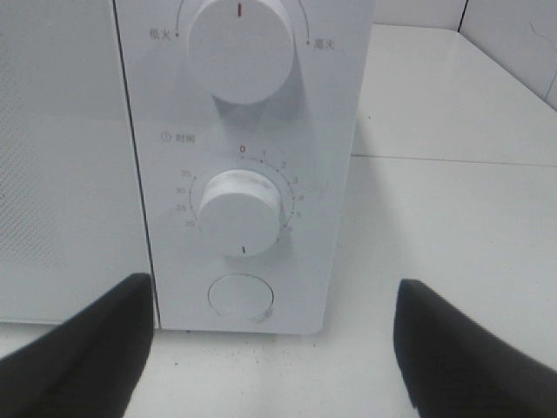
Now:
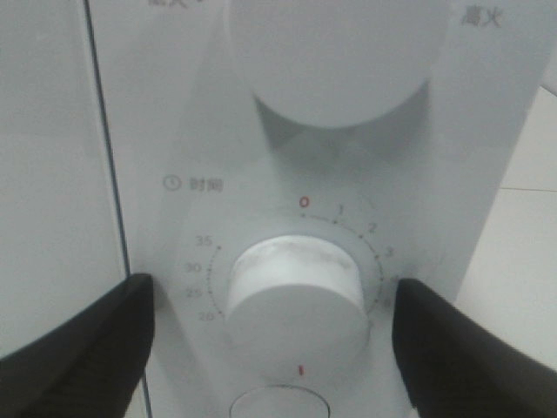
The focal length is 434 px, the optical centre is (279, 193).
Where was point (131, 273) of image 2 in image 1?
[144, 193]
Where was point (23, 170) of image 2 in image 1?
[83, 129]
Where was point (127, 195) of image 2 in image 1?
[141, 144]
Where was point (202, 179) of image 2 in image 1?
[183, 135]
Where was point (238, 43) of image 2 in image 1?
[193, 62]
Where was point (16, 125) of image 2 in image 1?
[81, 104]
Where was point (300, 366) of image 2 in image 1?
[243, 247]
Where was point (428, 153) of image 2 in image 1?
[308, 119]
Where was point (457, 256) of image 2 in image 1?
[337, 183]
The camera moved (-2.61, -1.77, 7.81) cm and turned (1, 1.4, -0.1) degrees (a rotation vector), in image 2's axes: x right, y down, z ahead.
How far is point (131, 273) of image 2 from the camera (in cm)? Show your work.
Same point in image 1: (144, 193)
Lens distortion: small
Corrected for the turn = (144, 193) rotated by (-1, -1.4, 0.1) degrees = (132, 200)
Shift in y = 200 - 273 = -73 px
Pixels from centre = 200 - 193 = 7 px
Depth = (focal length * move down - pixels from centre * move ahead) / shift = (434 * (-1.77) - 7 * 7.81) / (-73) = (-768.18 - 54.67) / (-73) = -822.85 / (-73) = 11.3 cm
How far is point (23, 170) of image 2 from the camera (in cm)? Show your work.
Same point in image 1: (83, 129)
Lens distortion: small
Corrected for the turn = (83, 129) rotated by (-1, -1.4, 0.1) degrees = (71, 136)
Shift in x = 71 - 23 = 48 px
Pixels from centre = 71 - 279 = -208 px
Depth = (focal length * move right - pixels from centre * move ahead) / shift = (434 * (-2.61) - (-208) * 7.81) / 48 = (-1132.74 - (-1624.48)) / 48 = 491.74 / 48 = 10.2 cm
